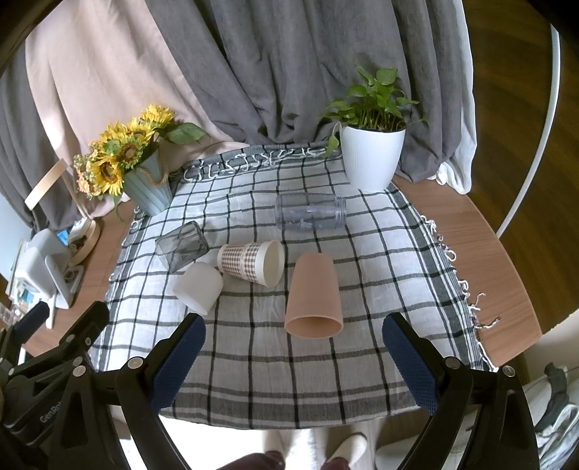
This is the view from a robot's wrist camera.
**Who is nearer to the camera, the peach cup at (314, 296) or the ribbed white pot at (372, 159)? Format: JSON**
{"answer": "peach cup"}

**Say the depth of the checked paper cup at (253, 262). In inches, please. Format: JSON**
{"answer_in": 12.6}

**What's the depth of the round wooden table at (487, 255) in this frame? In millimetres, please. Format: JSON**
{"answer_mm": 330}

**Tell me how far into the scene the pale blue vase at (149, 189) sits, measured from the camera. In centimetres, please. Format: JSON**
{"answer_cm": 48.5}

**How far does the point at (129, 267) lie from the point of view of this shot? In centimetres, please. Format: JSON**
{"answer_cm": 42.6}

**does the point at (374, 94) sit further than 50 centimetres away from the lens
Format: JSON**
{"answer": false}

